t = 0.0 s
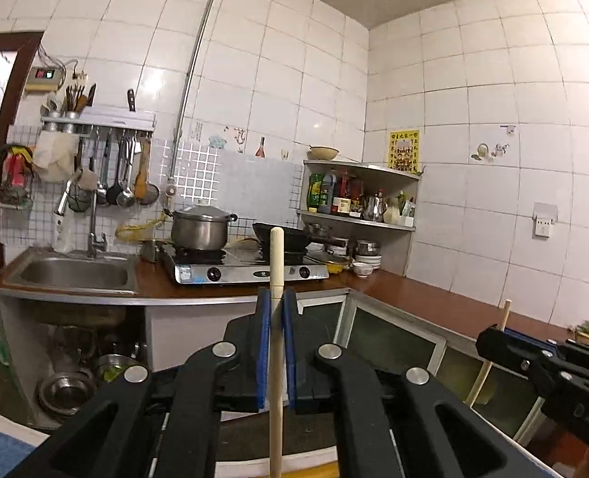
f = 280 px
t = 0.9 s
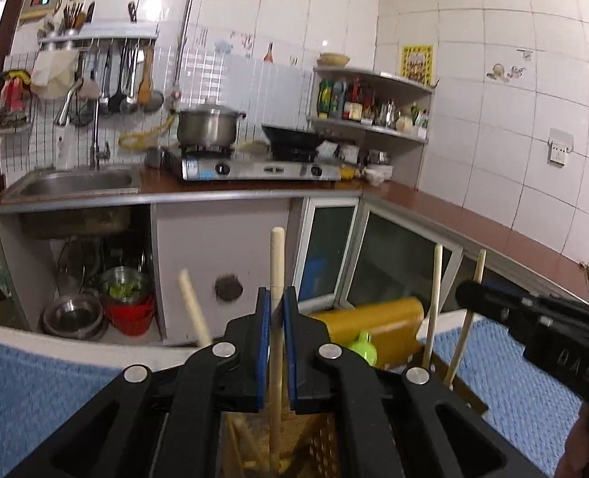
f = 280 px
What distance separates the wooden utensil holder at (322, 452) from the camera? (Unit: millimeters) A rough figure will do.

177

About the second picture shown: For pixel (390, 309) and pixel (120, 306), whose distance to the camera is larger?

pixel (120, 306)

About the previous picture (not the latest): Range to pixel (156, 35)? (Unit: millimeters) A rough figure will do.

1086

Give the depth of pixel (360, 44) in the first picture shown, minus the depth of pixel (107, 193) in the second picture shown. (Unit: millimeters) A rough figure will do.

1183

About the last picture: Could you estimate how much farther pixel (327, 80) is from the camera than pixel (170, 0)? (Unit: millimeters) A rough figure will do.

626

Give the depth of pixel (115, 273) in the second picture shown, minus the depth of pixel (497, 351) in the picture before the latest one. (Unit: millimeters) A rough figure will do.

881

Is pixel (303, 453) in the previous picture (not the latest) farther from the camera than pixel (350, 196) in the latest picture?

No

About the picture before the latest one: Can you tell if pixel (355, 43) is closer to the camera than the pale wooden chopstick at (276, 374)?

No

